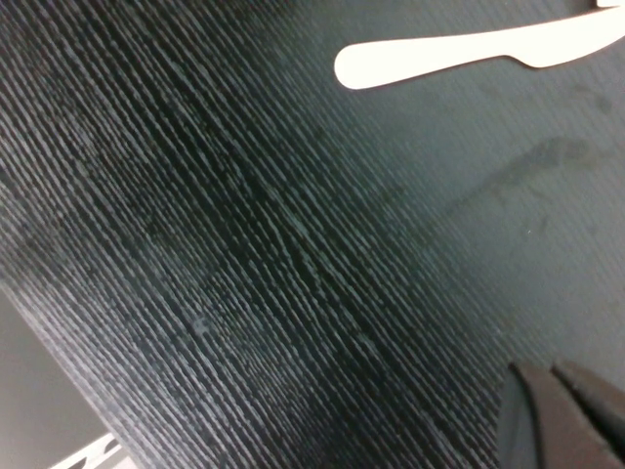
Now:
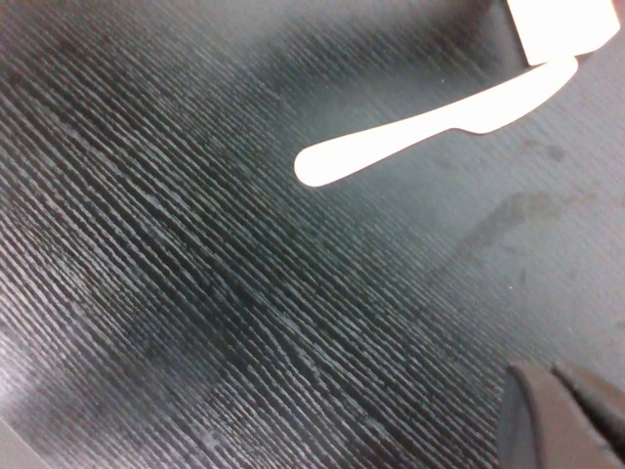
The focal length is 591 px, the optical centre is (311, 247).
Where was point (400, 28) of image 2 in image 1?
out of view
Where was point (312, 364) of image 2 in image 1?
[315, 272]
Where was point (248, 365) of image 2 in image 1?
[250, 260]
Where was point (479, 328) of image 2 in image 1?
[489, 267]
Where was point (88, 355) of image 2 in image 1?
[86, 218]
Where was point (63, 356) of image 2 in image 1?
[60, 214]
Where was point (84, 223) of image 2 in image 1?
[102, 79]
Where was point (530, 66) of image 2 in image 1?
[598, 8]
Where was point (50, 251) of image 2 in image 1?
[61, 102]
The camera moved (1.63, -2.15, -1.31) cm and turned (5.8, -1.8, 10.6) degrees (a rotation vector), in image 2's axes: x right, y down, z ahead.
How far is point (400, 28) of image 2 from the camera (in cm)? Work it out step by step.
In image 1: out of view, so can't triangulate
Depth ≈ 35.8 cm
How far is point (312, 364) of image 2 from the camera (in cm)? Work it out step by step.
In image 1: (315, 272)
Lens distortion: small
Corrected for the turn = (315, 272) rotated by (-5.8, 1.8, -10.6) degrees = (344, 329)
Parallax in y = 329 - 364 = -35 px
Pixels from centre = 329 - 247 = 82 px
Depth = (focal length · move down - pixels from centre · move ahead) / parallax = (591 · (-2.15) - 82 · (-1.31)) / (-35) = (-1270.65 - (-107.42)) / (-35) = -1163.23 / (-35) = 33.2 cm
